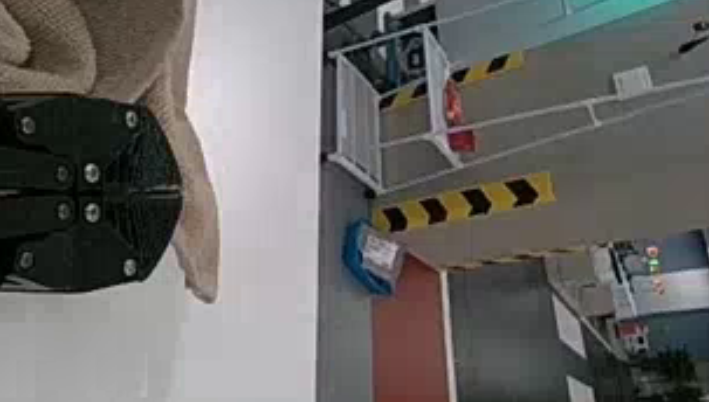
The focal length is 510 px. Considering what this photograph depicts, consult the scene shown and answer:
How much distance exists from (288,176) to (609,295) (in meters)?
8.03

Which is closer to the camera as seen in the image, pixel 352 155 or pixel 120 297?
pixel 120 297

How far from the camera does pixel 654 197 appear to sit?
2019 mm

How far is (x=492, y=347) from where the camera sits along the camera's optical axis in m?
3.63

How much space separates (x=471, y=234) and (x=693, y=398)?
12.75 metres

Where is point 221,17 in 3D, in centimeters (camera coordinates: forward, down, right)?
(40.8, -15.0, -10.9)

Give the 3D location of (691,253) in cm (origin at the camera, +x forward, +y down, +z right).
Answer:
(1239.2, 128.4, 823.1)

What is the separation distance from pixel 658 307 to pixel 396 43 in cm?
1287.8

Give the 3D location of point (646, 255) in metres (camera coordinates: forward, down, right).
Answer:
(10.773, 1.163, 6.202)

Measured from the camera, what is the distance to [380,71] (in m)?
2.69

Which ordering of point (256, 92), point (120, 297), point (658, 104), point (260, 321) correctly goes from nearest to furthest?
point (120, 297) < point (260, 321) < point (256, 92) < point (658, 104)

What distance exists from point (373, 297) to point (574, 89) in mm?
1197

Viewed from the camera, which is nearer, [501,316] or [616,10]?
[616,10]

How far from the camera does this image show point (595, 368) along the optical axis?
8.06 metres

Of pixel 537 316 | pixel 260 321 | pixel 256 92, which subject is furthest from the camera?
pixel 537 316

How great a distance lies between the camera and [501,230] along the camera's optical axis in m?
2.34

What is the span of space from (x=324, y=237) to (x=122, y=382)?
1.69m

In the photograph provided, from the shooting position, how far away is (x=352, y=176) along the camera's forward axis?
89.49 inches

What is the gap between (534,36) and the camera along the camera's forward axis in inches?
88.29

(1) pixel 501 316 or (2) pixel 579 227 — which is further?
(1) pixel 501 316

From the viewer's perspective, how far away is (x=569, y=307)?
23.639 ft

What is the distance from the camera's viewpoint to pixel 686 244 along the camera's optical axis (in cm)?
1243.0

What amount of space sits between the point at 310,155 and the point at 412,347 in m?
2.13
